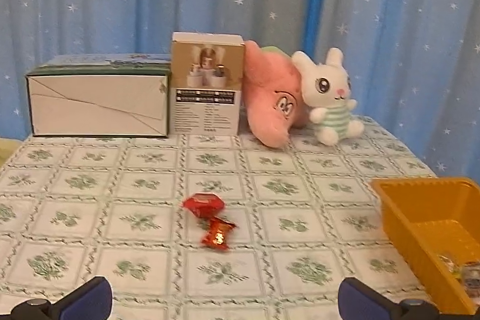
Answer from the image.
In the OpenGL convention, where the camera looks down the negative z axis, which object has a z value nearer to zero, the red snack packet at 203,206 or the white bunny?

the red snack packet

Making a collage where they overlap and the real depth order is kept, which of the red snack packet at 203,206 or the white bunny goes behind?

the white bunny

Left or right: which direction should I push the white bunny to close its gap with the photo's centre line?

left

From the camera's view, the space between the red snack packet at 203,206 and the white bunny lies on which side of the white bunny, right or left?

left

